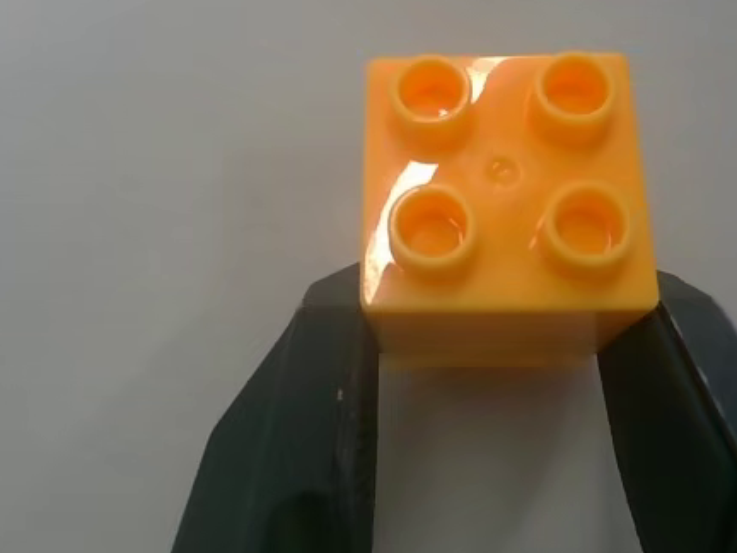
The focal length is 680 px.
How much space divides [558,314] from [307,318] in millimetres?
29

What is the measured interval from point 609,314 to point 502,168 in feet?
0.070

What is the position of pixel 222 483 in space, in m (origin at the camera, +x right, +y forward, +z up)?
(-0.013, 0.064, -0.019)

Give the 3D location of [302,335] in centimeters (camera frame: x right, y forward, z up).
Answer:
(-0.7, 7.7, -0.7)

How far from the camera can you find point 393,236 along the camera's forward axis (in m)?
0.076

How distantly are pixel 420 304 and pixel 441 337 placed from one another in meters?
0.011

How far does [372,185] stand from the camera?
0.082 meters

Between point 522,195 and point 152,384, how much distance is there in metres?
0.062

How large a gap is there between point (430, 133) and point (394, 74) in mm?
10

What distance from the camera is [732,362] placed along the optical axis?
67mm

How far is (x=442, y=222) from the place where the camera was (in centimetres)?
8.0

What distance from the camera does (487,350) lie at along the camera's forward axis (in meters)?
0.092

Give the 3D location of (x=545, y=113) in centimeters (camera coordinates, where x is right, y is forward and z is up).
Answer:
(2.1, 7.7, 1.9)

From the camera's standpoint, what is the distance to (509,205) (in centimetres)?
7.9

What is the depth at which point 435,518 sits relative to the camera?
0.307ft

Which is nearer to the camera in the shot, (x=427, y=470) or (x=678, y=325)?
(x=678, y=325)

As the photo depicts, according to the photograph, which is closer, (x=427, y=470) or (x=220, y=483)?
(x=220, y=483)

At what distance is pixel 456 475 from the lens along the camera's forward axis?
0.095 meters

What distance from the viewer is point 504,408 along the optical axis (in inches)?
3.78
